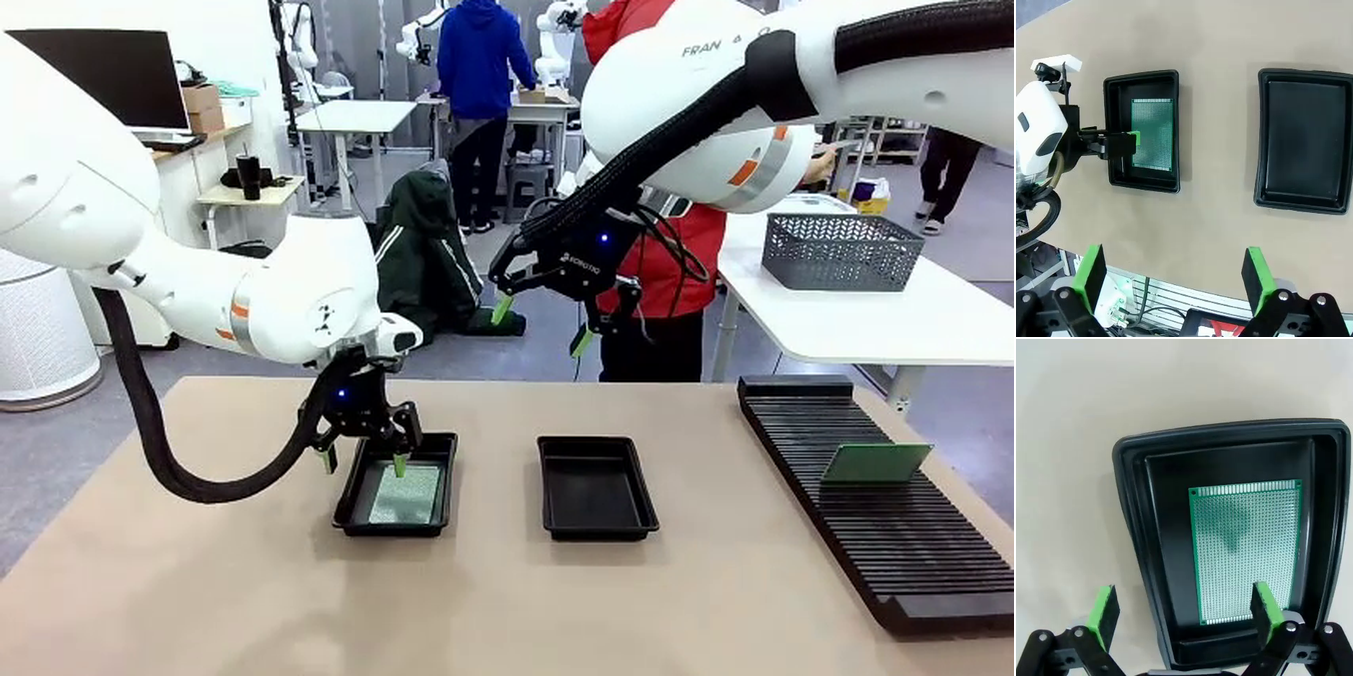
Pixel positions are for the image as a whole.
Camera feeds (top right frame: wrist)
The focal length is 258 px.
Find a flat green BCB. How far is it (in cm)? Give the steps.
Position in the image: (1154, 132)
Edge pixels: (1151, 168), (1152, 98)
Apparent size = √((1152 − 1151)² + (168 − 98)²) = 70 px
Physical size ≈ 12.0 cm
Depth = focal length × physical size ÷ apparent size = 258 × 12.0 ÷ 70 = 44.2 cm
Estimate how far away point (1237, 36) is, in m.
0.33
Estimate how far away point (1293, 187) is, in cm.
35.3
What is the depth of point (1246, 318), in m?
0.60
